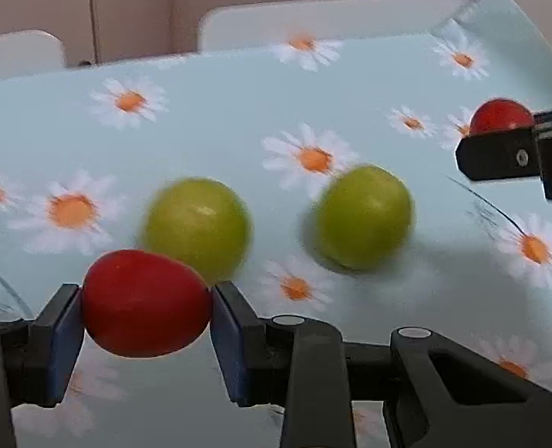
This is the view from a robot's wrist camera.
Measure how far pixel (203,142) and pixel (502,166) are from each other. (Unit: mm) Roughly is fine. Reply in plain English. Around 229 mm, point to point.
At what distance from the camera does pixel (411,181) appear? (Unit: mm) Roughly is fine. Reply in plain English. 368 mm from the camera.
Estimate how far pixel (411,181) lies from pixel (297,419) in the physical scene. (Unit: mm) Roughly is fine. Reply in plain English. Around 307 mm.
Distance, pixel (488,283) to pixel (533,246)? (Unit: mm) Roughly is fine. Reply in plain English. 51 mm or so.
